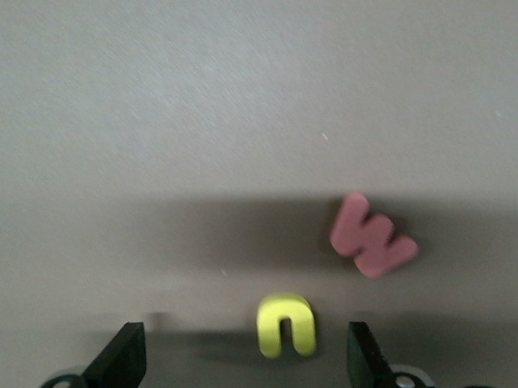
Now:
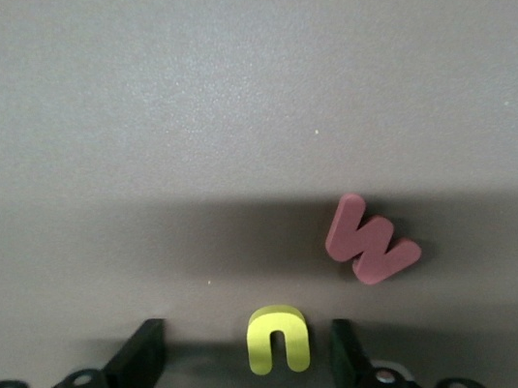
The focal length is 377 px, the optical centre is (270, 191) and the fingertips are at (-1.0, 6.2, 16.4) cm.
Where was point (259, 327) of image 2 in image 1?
[268, 313]
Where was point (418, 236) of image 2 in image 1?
[416, 234]
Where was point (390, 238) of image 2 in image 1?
[390, 235]
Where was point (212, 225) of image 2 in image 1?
[227, 220]
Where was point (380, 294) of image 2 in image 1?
[381, 285]
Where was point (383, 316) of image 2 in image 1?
[383, 306]
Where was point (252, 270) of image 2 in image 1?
[263, 262]
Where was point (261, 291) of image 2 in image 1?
[271, 281]
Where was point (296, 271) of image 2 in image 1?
[304, 263]
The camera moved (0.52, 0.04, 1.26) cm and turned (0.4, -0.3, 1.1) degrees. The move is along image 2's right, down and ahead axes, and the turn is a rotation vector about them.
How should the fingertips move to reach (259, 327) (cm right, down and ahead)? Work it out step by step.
Match in image 1: (268, 313)
Lens distortion: small
Without the rotation = (268, 313) rotated by (-0.4, 0.3, -1.1) degrees = (272, 316)
Shift in x = 272 − 259 = 13 px
Pixels from centre = 272 − 270 = 2 px
Depth = (focal length × move right − pixels from centre × move ahead) ÷ shift = (377 × 0.52 − 2 × 1.26) ÷ 13 = (196.04 − 2.52) ÷ 13 = 193.52 ÷ 13 = 14.9 cm
Right of the camera = (x − centre x) × depth ÷ focal length = (259 − 270) × 14.9 ÷ 377 = -0.4 cm
Down from the camera = (y − centre y) × depth ÷ focal length = (327 − 191) × 14.9 ÷ 377 = 5.4 cm
Offset = (right, down, depth) − fingertips = (-0.4, 5.4, 14.9) − (-1.0, 6.2, 16.4) = (0.6, -0.8, -1.5) cm
Between the fingers? yes
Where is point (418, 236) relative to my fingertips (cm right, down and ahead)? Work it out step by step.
Match in image 1: (416, 234)
Lens distortion: small
Without the rotation = (416, 234) rotated by (-0.4, 0.3, -1.1) degrees = (419, 234)
Shift in y = 234 − 236 = -2 px, too small to triangulate
Estimated depth ≈ 14.5 cm
Right of the camera = (x − centre x) × depth ÷ focal length = (418 − 270) × 14.5 ÷ 377 = 5.7 cm
Down from the camera = (y − centre y) × depth ÷ focal length = (236 − 191) × 14.5 ÷ 377 = 1.7 cm
Offset = (right, down, depth) − fingertips = (5.7, 1.7, 14.5) − (-1.0, 6.2, 16.4) = (6.7, -4.5, -1.9) cm
Between the fingers? no
